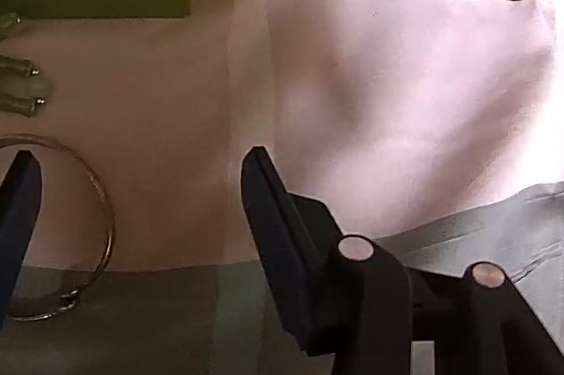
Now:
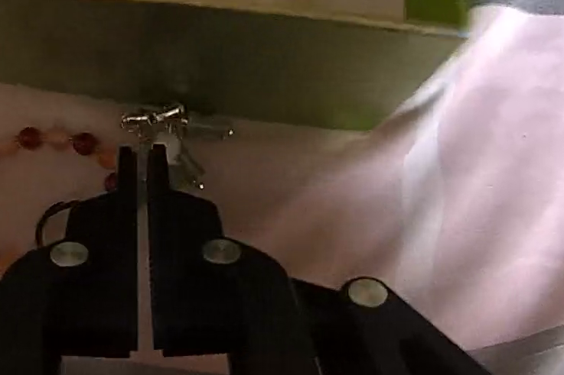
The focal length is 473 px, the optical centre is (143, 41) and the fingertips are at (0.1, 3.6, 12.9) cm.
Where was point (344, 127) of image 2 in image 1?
[160, 14]
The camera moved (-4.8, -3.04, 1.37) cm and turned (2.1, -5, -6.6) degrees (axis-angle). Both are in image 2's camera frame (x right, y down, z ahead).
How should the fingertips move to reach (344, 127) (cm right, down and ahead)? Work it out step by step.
In image 1: (160, 14)
Lens distortion: too large to triangulate
Depth by eye ≈ 14.4 cm
Right of the camera ≈ 6.6 cm
Down from the camera ≈ 2.8 cm
From the fingertips = (right, down, depth) − fingertips = (6.6, 2.8, 14.4) − (0.1, 3.6, 12.9) = (6.5, -0.8, 1.5) cm
Between the fingers? no
